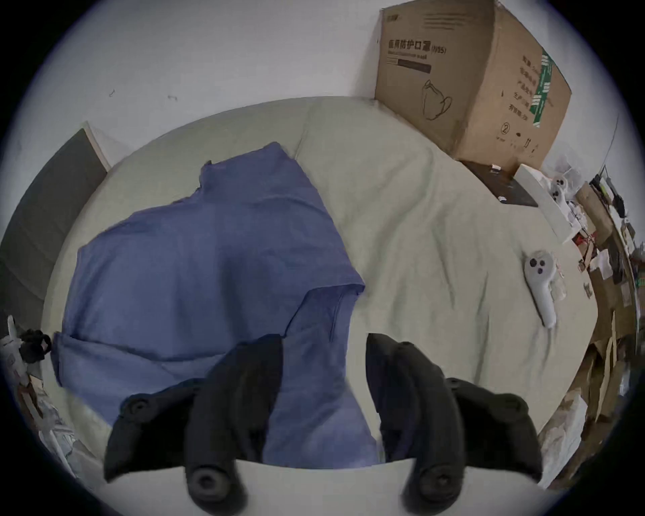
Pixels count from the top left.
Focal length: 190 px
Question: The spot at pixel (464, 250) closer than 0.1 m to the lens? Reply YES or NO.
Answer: NO

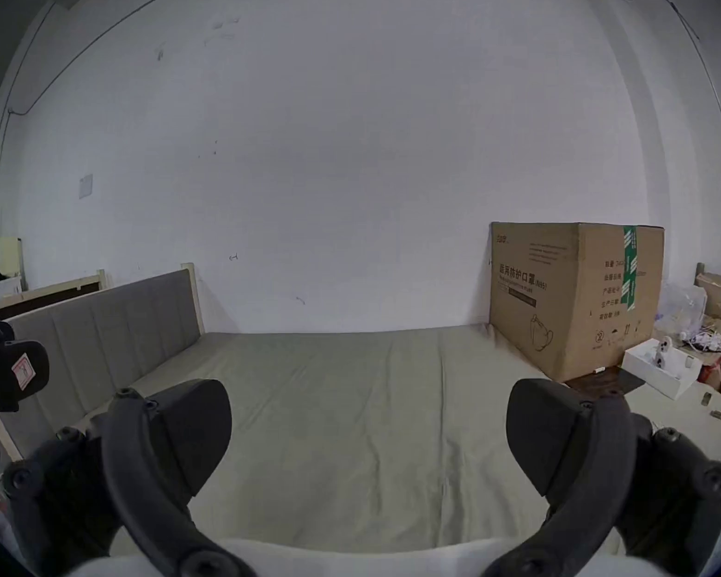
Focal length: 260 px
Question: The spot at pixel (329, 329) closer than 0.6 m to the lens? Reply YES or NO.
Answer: NO

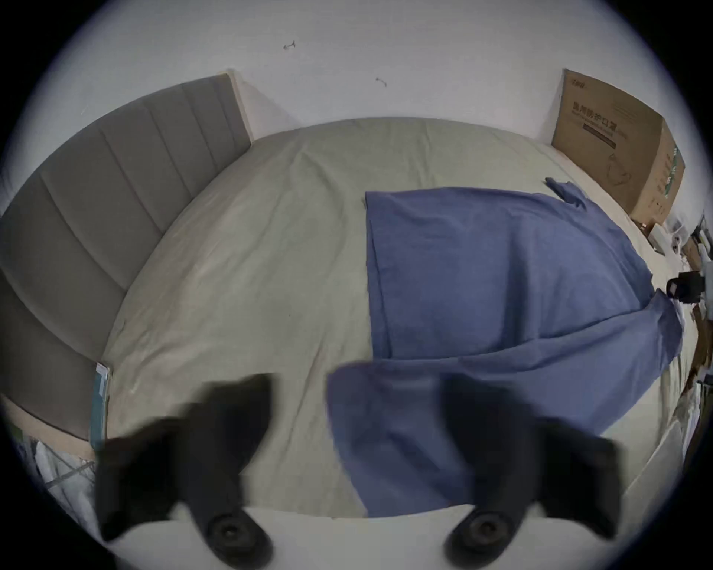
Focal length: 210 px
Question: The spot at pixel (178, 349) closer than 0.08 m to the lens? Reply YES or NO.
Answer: NO

